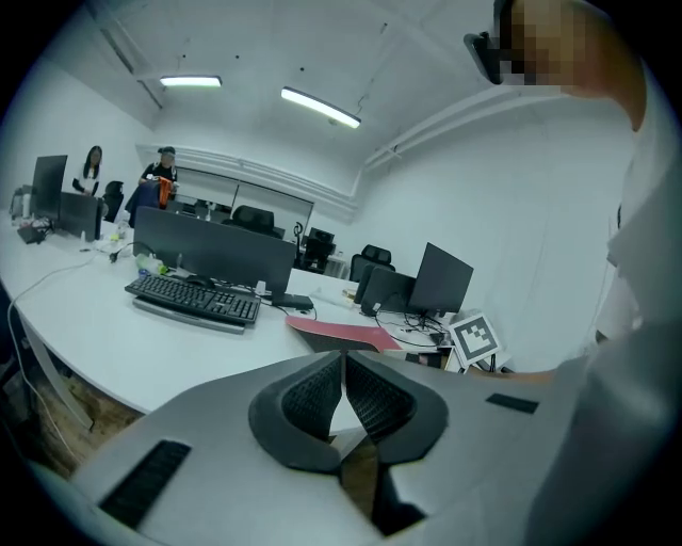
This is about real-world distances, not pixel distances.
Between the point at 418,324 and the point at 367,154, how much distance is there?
387.0 centimetres

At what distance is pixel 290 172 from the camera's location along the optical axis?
2.612 m

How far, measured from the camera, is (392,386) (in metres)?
0.068

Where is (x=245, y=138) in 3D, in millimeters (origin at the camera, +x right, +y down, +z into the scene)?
(-2034, -2806, 2475)

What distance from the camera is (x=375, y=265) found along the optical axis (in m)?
1.862

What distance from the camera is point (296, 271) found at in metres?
1.264

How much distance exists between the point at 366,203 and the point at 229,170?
3115mm

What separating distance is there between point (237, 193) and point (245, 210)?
9.021ft

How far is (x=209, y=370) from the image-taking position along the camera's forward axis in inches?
9.69

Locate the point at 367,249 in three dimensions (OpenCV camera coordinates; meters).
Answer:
(0.279, -0.270, 1.845)

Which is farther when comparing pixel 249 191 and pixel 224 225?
pixel 249 191

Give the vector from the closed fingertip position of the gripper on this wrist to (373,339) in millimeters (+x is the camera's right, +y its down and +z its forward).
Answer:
(112, 213, 492)

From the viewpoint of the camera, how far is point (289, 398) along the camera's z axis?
0.064 meters

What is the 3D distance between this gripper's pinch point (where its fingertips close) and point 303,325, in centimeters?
48.1

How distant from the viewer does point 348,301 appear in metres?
0.870

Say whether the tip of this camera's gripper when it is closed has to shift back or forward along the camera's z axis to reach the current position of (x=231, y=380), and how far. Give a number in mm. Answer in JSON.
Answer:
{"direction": "back", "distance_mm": 43}

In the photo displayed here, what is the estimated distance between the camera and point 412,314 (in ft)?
3.405

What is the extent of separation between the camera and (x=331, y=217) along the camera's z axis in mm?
3695

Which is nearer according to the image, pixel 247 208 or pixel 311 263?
pixel 247 208

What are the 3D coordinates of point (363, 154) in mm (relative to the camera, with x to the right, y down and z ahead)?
(484, -2749, 3239)

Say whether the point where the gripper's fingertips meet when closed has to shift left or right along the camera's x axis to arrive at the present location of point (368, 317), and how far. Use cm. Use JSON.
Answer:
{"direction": "right", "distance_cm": 12.3}

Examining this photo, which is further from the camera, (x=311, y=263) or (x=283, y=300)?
(x=311, y=263)

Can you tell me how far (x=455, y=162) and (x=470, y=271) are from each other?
151.3 cm

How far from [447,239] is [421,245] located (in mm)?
357

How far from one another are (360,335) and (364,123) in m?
3.401

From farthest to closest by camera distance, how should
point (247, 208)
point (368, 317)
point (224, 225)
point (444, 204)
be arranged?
point (444, 204) → point (247, 208) → point (368, 317) → point (224, 225)

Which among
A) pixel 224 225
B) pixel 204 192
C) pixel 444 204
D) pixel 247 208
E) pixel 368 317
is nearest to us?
pixel 224 225
